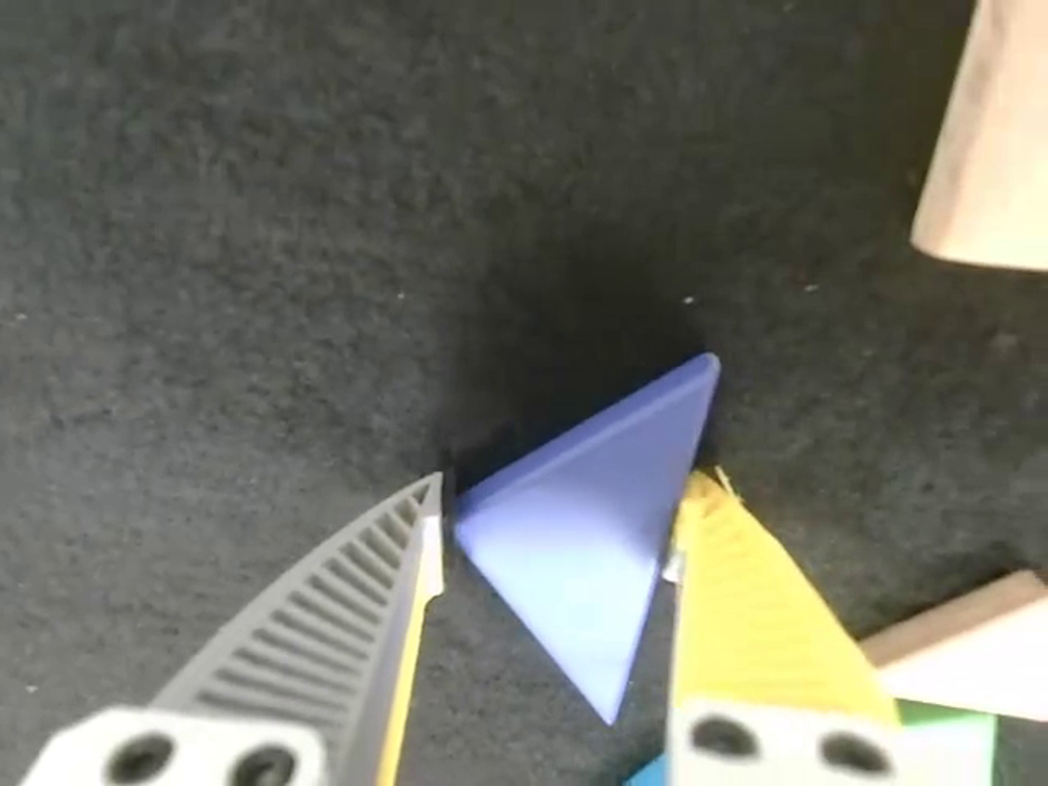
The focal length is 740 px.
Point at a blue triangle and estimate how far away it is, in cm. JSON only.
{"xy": [565, 531], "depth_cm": 11.0}
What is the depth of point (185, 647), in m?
0.135
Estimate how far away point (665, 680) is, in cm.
13.1
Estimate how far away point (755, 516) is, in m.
0.115
